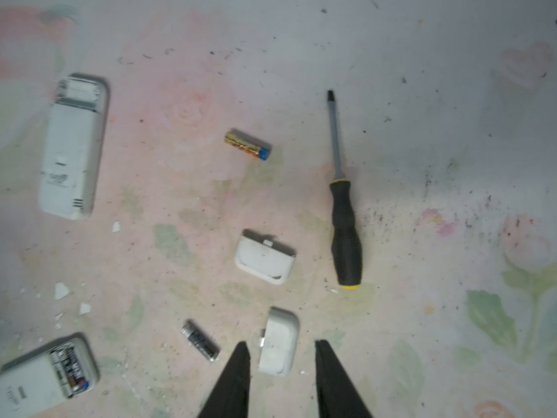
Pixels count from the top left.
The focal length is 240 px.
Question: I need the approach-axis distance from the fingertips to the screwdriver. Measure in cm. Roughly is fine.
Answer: roughly 10 cm

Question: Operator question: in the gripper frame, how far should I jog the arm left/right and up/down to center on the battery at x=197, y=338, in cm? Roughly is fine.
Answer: left: 8 cm and down: 11 cm

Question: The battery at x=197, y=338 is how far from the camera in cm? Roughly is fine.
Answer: roughly 23 cm

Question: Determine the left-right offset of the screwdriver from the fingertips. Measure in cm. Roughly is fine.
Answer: right: 6 cm

